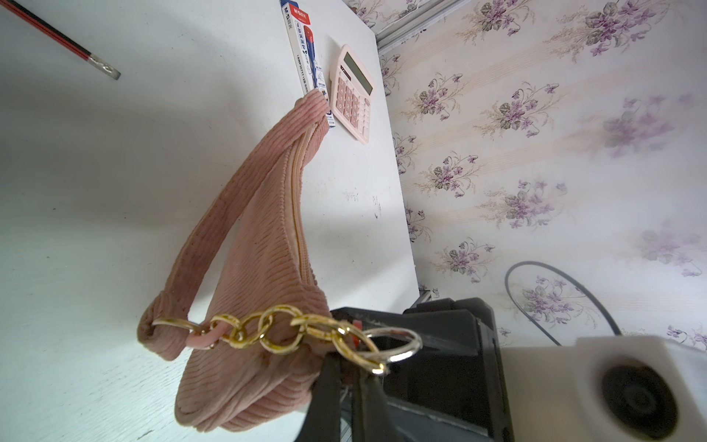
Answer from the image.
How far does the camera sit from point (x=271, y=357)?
I'd say 4.0 in.
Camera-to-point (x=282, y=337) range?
I'd say 4.0 in.
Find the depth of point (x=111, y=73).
Around 8.2 in.
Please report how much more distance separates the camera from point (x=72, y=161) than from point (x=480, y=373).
About 2.3 in.
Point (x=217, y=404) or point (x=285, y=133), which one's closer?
Looks like point (x=217, y=404).
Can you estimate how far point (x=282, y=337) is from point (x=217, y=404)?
My estimate is 1.8 in.
